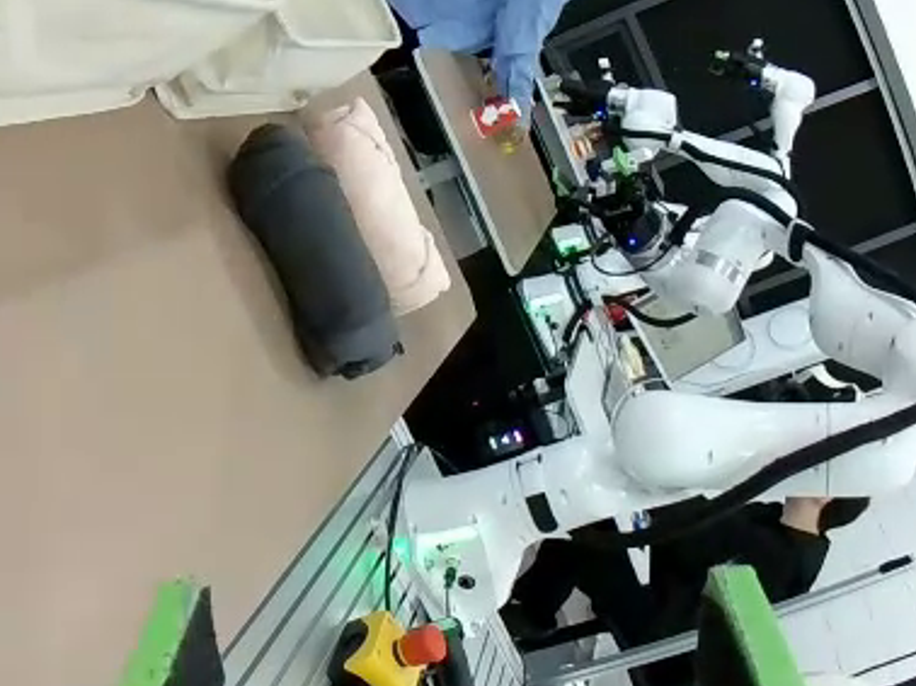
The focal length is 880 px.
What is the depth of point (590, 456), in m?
1.028
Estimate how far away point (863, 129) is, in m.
3.835
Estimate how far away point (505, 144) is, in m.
2.455
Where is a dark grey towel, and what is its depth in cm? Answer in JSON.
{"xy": [289, 195], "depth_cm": 65.7}
